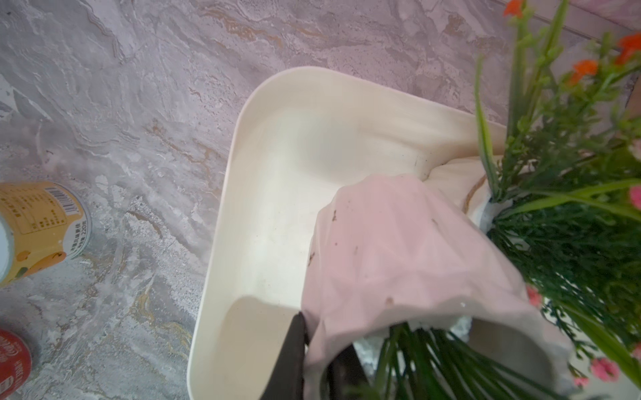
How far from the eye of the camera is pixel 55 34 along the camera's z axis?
0.643 feet

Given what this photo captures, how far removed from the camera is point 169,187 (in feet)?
0.71

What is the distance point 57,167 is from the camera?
0.683 ft

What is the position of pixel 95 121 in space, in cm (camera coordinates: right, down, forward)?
(-20.5, -6.5, 20.6)

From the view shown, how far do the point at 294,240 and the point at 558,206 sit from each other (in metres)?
0.19

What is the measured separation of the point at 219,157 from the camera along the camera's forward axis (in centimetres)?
21.7

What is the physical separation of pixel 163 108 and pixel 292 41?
134mm

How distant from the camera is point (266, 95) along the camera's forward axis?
0.15 m

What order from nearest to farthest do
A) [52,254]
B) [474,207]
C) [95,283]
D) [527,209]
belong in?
[527,209] < [474,207] < [52,254] < [95,283]

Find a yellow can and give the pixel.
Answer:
[38,228]

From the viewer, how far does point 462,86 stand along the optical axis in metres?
0.22

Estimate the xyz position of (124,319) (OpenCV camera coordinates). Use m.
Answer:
(-0.197, 0.118, 0.228)

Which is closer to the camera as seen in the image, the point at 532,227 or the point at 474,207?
the point at 532,227

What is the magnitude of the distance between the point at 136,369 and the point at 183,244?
0.14 m

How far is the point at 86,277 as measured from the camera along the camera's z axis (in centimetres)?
22.1

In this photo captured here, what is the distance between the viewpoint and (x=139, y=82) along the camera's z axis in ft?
0.67

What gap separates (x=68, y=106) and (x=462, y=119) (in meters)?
0.33

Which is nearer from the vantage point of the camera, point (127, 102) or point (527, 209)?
point (527, 209)
